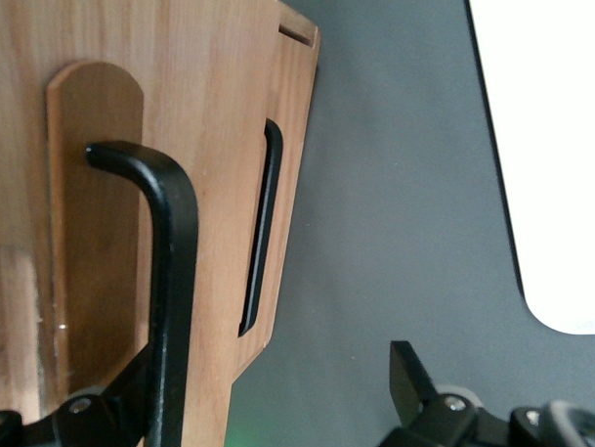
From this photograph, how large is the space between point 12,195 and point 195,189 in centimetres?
7.7

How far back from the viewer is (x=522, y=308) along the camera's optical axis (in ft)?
1.09

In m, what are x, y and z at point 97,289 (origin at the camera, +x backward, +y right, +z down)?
(-0.130, -0.069, 0.023)

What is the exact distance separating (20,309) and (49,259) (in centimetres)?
1.7

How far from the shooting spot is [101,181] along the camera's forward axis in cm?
12.2

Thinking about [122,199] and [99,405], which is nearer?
[99,405]

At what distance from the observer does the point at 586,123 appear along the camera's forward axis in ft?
0.92

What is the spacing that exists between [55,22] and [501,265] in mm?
351

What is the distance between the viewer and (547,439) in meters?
0.08

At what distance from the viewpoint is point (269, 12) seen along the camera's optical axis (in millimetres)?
193

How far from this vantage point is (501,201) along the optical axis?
320mm

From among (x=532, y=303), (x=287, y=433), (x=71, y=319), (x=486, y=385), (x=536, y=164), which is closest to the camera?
(x=71, y=319)

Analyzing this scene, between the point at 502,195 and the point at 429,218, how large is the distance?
0.209 feet

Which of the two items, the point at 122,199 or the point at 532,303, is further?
the point at 532,303

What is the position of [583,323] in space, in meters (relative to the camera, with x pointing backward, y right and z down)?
(-0.313, 0.240, 0.084)

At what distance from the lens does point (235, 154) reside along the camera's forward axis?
0.20 m

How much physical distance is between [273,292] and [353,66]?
0.25m

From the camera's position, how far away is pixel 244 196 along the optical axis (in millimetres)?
213

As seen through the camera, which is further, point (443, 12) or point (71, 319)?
point (443, 12)

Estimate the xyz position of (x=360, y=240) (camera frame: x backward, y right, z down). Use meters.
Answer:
(-0.383, 0.063, 0.017)

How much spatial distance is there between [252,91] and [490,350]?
322 mm

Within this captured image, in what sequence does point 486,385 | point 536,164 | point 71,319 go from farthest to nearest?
point 486,385 → point 536,164 → point 71,319

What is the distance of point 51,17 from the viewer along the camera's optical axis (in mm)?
100
